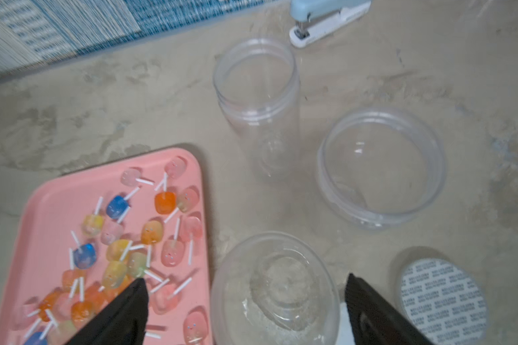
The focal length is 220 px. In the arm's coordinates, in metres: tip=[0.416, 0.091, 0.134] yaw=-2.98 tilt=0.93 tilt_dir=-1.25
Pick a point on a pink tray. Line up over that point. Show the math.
Pink tray: pixel (63, 199)
Where the gripper would land: (275, 289)
Gap right in the picture: about -0.257 m
Gap up in the picture: about 0.089 m
Picture right, in the arm's axes = (cos(yaw), sin(yaw)) = (cos(-2.98), sin(-2.98)) = (-0.987, -0.161)
Picture up, in the arm's axes = (-sin(yaw), cos(yaw)) = (0.161, -0.987)
Move = gap right * picture right + gap up * picture up = -0.257 * (-0.987, -0.161) + 0.089 * (0.161, -0.987) = (0.268, -0.046) m
Target = tip + move = (0.416, 0.091) + (0.268, -0.046) = (0.684, 0.045) m
Distance to move = sqrt(0.268^2 + (-0.046)^2) = 0.272 m
Lined up already (within 0.02 m)? 0.272 >= 0.02, so no
